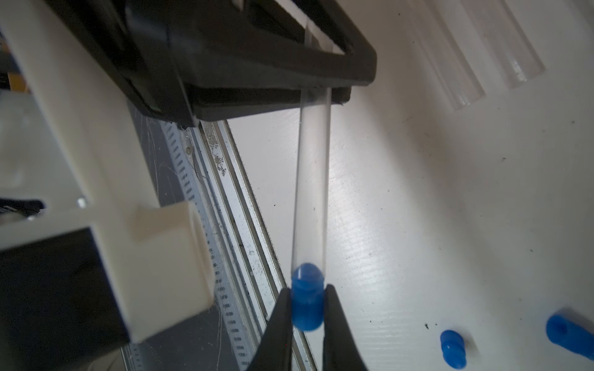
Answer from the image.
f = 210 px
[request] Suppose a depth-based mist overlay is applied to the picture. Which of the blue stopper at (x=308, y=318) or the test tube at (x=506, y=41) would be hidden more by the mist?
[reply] the test tube
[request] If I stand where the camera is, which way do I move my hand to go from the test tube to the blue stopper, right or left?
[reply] left
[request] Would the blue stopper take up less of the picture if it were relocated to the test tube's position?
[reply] yes
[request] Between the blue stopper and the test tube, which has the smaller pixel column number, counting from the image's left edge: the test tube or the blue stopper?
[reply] the blue stopper
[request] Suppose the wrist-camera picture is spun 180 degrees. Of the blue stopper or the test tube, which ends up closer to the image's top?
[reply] the blue stopper
